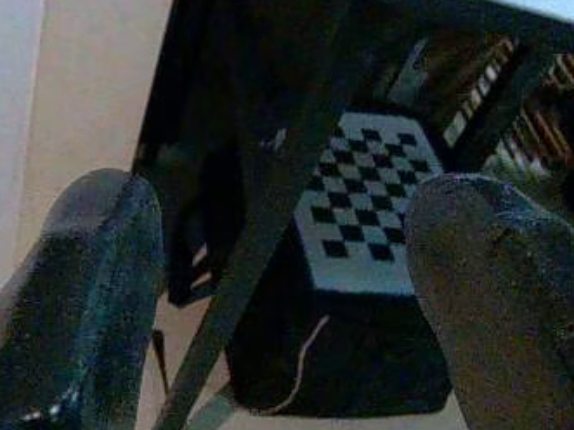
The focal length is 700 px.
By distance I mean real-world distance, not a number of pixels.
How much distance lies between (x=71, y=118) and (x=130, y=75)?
7.1 cm

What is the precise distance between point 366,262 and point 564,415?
33.86 inches

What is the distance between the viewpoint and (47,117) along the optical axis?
1.944 ft

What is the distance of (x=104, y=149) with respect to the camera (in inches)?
24.61

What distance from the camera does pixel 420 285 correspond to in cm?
10.9

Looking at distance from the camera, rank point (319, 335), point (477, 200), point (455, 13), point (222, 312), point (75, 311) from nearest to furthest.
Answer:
point (75, 311) < point (477, 200) < point (455, 13) < point (222, 312) < point (319, 335)

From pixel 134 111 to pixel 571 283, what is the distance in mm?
555

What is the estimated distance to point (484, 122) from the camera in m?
1.382

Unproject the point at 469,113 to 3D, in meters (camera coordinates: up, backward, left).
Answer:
(0.222, -1.544, -0.393)

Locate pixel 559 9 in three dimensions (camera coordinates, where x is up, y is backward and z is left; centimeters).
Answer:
(11.1, -38.2, -14.7)

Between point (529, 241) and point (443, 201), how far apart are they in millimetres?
20

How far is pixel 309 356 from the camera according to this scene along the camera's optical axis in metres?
0.906

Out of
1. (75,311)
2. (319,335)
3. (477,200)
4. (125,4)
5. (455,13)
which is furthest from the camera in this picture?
(319,335)

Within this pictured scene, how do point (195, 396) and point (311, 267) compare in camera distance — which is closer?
point (195, 396)

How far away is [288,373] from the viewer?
0.921m

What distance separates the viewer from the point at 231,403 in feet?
3.254

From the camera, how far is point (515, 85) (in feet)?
4.344

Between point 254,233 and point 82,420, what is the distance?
19.47 inches

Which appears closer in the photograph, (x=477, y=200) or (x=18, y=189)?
(x=477, y=200)

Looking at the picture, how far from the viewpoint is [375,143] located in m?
1.125

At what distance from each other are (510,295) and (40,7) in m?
0.523

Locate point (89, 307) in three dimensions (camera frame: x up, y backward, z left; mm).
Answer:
(-9, -68, 19)

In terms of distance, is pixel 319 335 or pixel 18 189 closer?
pixel 18 189
